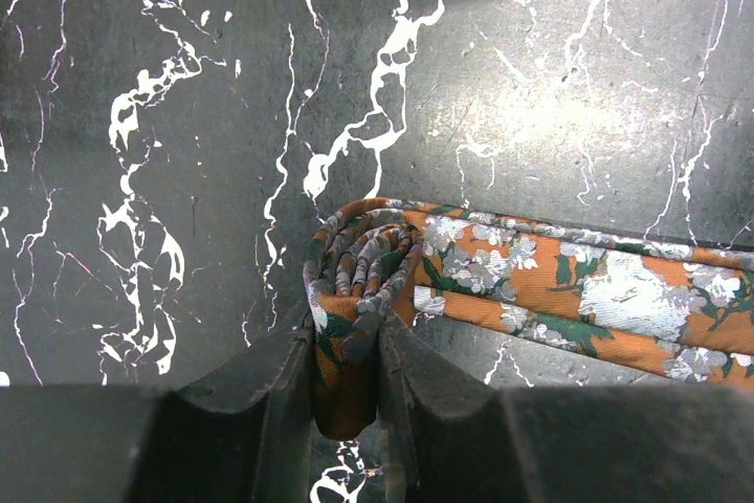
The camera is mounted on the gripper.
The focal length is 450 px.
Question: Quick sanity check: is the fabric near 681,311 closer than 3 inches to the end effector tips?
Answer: Nope.

